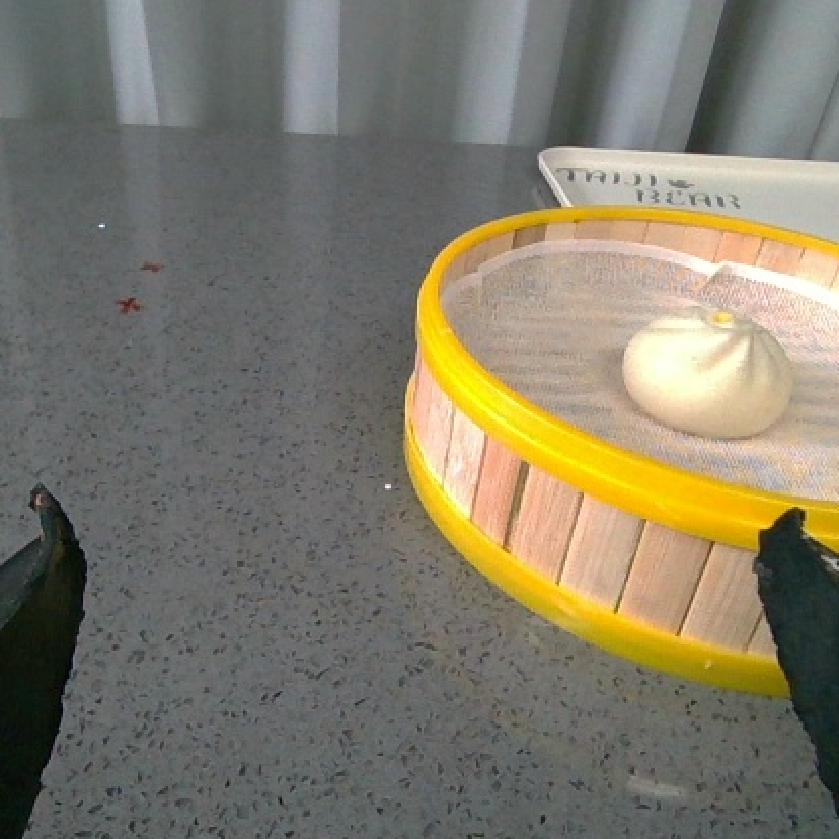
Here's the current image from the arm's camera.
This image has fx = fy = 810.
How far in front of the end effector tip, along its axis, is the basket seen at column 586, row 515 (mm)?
Approx. 102 mm.
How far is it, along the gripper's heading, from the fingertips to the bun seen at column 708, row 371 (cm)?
17.0 cm from the fingertips.
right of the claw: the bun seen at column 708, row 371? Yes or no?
yes
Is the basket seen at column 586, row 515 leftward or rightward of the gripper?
Right, I think.
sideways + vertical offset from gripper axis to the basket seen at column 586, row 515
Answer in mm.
Shift 61 mm to the right and 78 mm down.
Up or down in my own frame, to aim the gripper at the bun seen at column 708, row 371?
In the gripper frame, pointing straight at the bun seen at column 708, row 371 requires the gripper to move down.
